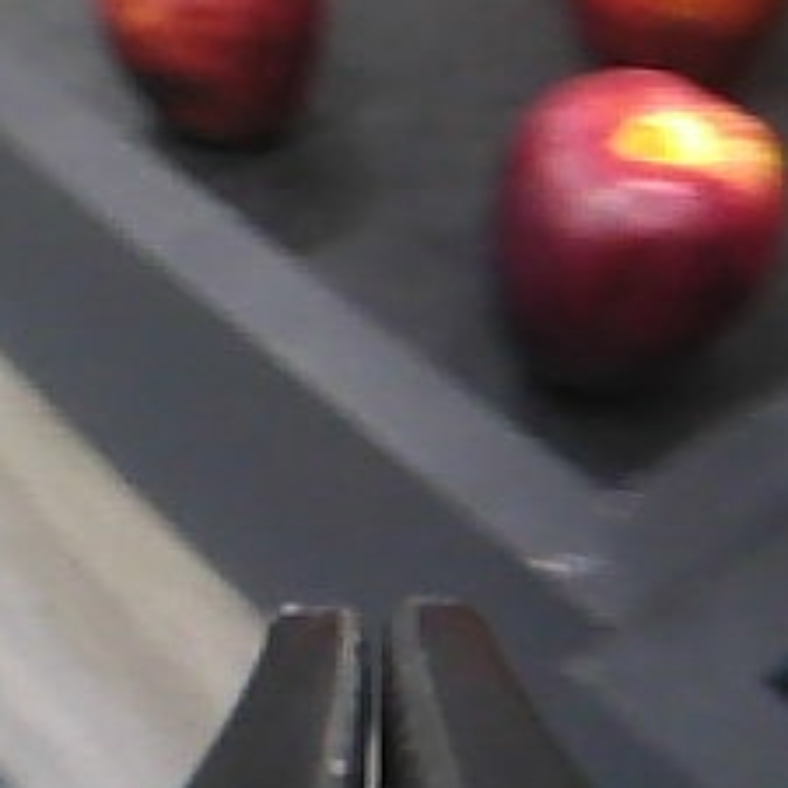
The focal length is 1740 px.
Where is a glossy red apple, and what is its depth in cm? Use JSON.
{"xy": [639, 201], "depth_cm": 41.1}
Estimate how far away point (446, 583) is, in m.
0.343
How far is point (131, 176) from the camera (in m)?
0.430
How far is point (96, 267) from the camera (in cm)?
43.2
